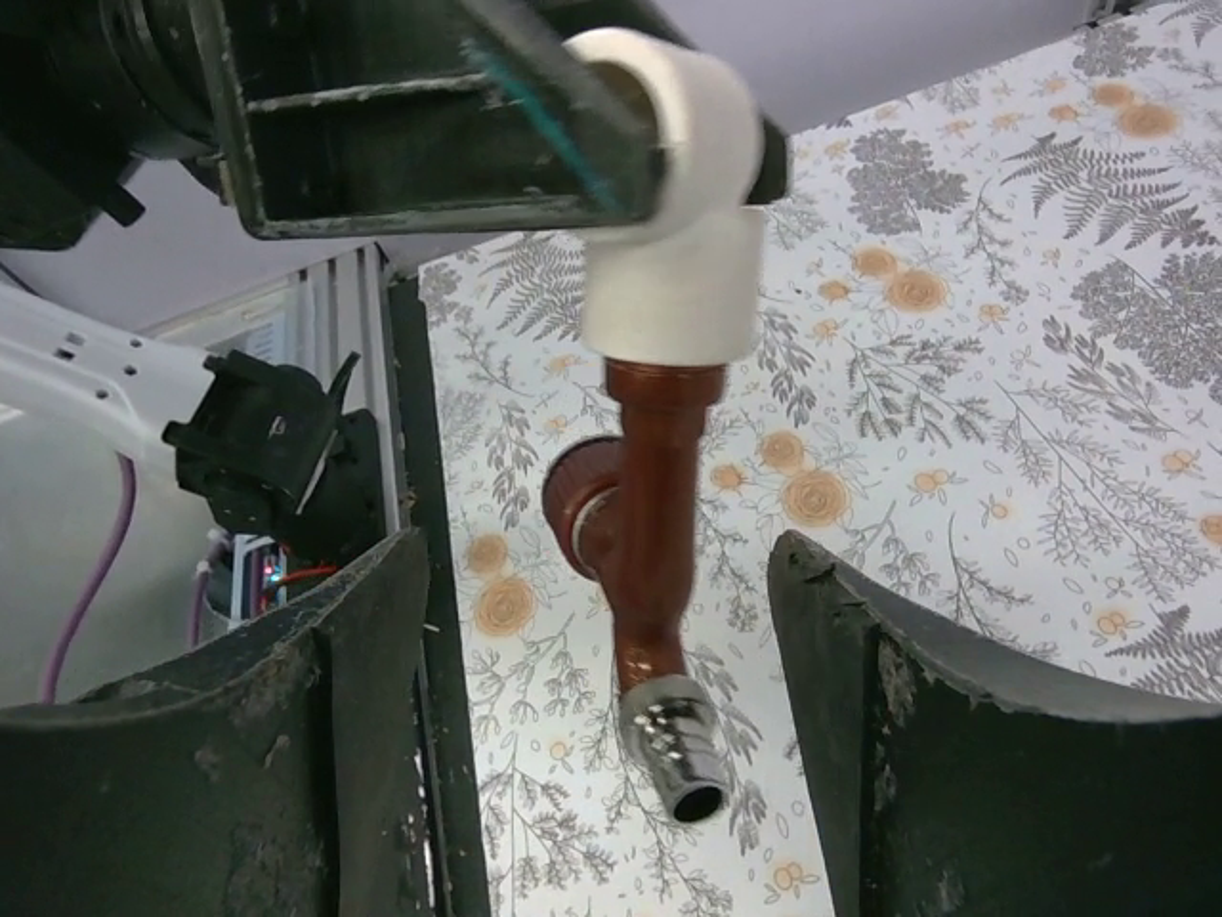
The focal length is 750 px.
**Question:** Is the fitting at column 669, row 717 too wide for fingers limited to a 4 centimeters opening?
Options: Yes | No
**Answer:** No

**Question:** To get the fitting onto the faucet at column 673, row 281, is the required image direction down or up?
Options: down | up
**Answer:** up

